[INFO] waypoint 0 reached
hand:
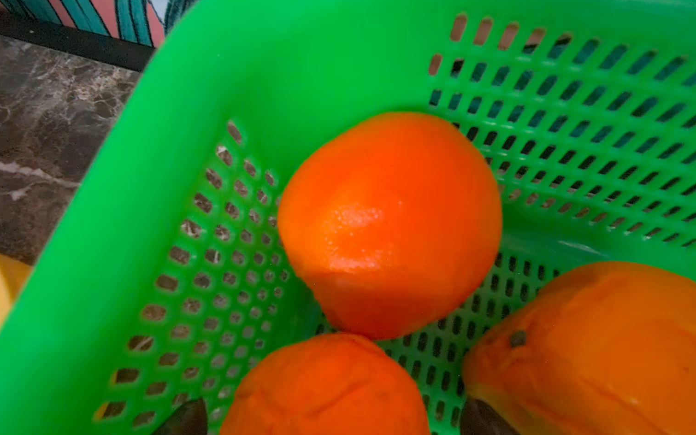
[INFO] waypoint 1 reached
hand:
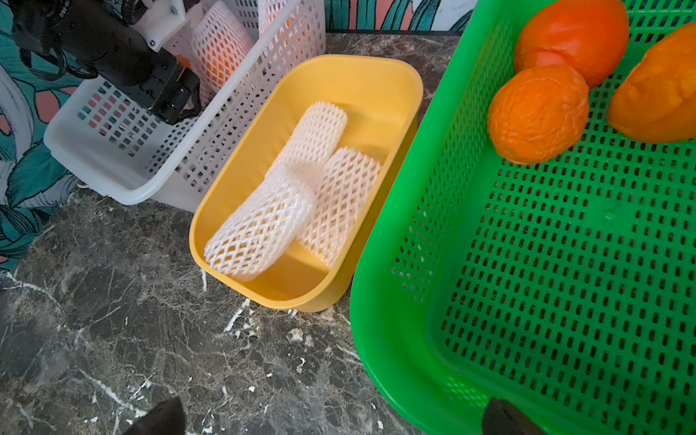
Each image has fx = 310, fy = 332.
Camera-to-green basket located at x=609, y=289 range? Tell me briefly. Depth: 23.3cm.
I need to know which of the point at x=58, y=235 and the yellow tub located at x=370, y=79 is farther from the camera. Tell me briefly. I'd go with the point at x=58, y=235.
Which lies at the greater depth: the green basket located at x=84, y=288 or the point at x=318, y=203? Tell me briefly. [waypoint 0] Looks like the point at x=318, y=203.
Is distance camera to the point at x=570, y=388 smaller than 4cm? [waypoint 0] No.
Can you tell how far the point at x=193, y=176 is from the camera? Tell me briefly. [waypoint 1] The point at x=193, y=176 sits about 30.8cm away.
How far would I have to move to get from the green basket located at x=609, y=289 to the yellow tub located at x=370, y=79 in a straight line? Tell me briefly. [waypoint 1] Around 26.7cm, point to point.
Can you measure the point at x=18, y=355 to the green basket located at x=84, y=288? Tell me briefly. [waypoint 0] It comes to 1.5cm.
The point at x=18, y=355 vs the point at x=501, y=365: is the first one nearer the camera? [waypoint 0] Yes.
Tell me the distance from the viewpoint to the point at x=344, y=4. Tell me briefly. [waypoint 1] It's 47.2cm away.
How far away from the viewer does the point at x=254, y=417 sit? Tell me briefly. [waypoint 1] Around 25.8cm.
